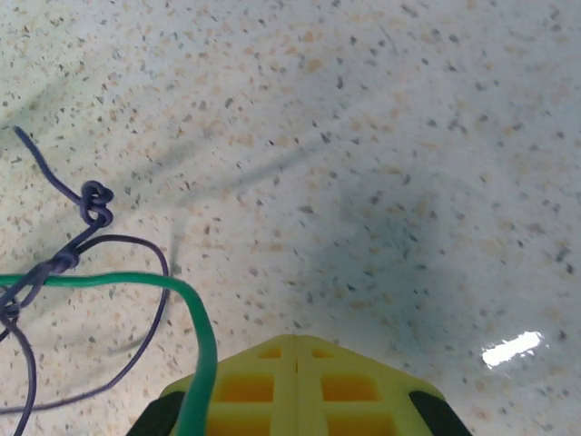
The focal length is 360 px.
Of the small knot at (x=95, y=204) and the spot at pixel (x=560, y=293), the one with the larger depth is the small knot at (x=95, y=204).
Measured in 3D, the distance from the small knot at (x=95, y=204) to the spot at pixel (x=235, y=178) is 5.3 centimeters.
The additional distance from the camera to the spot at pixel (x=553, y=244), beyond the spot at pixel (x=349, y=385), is 2.3 centimeters.
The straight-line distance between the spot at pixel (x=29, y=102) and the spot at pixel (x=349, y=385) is 15.1 centimeters.
